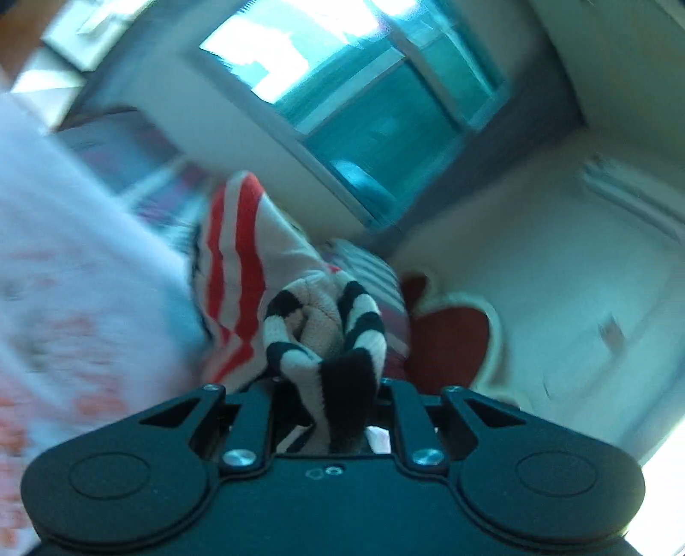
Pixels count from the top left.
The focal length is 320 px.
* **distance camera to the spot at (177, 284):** 12.8 inches
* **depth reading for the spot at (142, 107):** 46.9 inches
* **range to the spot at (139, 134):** 42.0 inches
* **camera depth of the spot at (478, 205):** 77.1 inches
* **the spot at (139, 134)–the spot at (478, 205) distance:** 80.8 inches
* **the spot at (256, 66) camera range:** 54.3 inches
